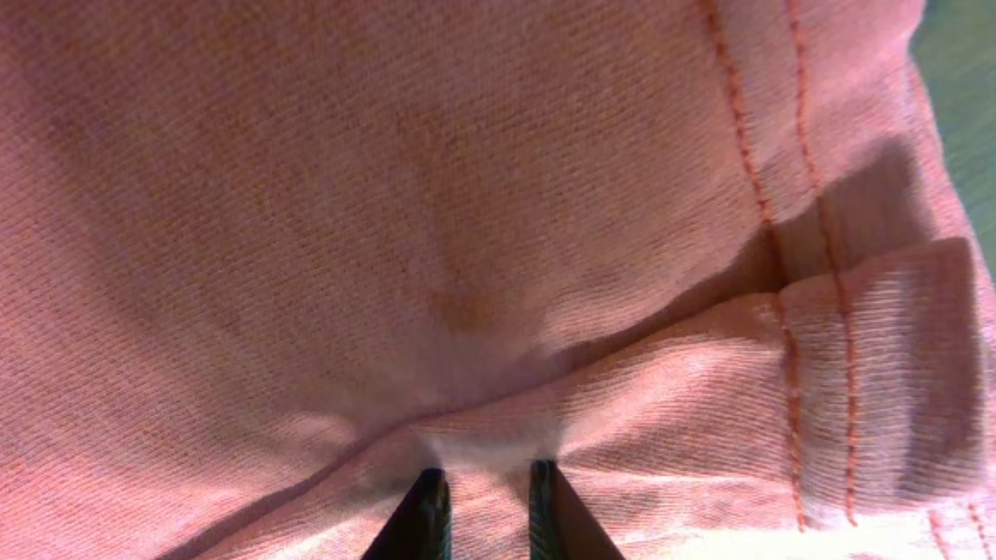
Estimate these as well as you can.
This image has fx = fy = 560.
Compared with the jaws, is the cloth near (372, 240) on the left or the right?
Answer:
Pretty sure it's left.
